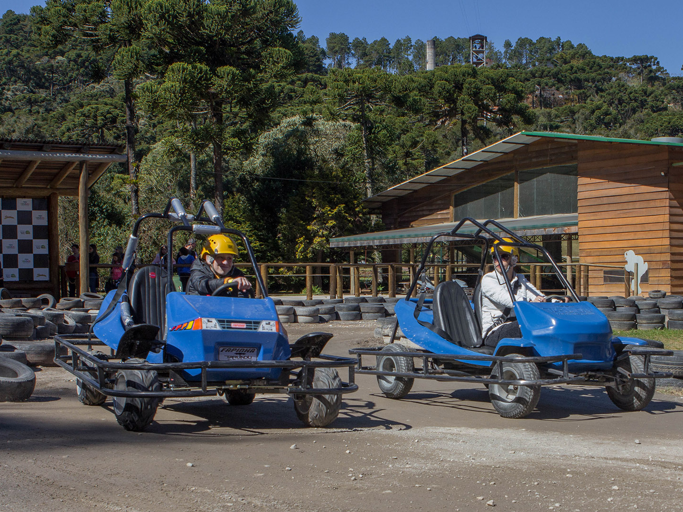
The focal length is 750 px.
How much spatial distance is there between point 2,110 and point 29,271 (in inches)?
1942

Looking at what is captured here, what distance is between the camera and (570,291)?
7.44 m

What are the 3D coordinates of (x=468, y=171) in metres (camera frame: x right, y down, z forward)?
(4.84, -3.23, 28.48)

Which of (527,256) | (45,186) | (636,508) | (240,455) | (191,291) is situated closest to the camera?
(636,508)

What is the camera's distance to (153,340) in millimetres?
5952

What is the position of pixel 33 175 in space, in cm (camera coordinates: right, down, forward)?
(-736, -192, 1848)

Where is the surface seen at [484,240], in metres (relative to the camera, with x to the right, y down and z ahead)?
(1.55, -0.17, 8.10)

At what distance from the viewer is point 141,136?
4852cm

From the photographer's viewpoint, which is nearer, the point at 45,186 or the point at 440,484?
the point at 440,484

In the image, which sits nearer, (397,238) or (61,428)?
(61,428)

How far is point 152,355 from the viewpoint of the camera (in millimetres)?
6243

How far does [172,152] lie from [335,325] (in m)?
17.7

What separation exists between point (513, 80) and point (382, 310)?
32.4m

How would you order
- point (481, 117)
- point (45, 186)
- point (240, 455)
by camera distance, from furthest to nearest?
point (481, 117) > point (45, 186) > point (240, 455)

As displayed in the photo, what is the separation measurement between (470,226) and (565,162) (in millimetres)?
4044

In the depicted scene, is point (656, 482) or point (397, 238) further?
point (397, 238)

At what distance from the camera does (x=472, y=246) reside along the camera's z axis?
29.7 m

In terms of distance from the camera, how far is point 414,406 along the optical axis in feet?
24.1

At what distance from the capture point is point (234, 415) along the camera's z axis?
674cm

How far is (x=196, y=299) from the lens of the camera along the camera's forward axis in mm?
5916

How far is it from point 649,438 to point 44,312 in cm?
1020

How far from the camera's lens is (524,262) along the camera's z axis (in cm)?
2636

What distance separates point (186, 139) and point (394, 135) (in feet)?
36.7
